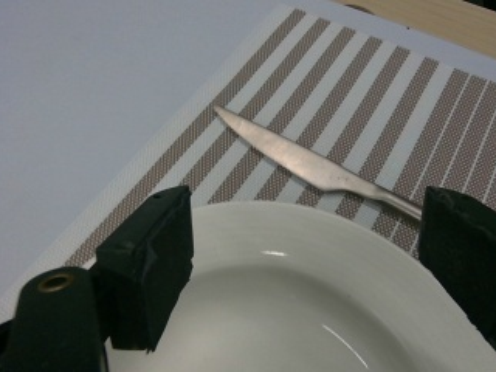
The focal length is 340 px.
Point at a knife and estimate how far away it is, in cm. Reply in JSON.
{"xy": [312, 165], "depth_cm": 21.0}
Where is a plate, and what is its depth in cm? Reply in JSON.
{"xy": [298, 318], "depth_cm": 16.3}
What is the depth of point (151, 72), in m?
0.252
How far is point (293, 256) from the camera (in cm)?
15.8
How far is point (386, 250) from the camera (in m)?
0.153
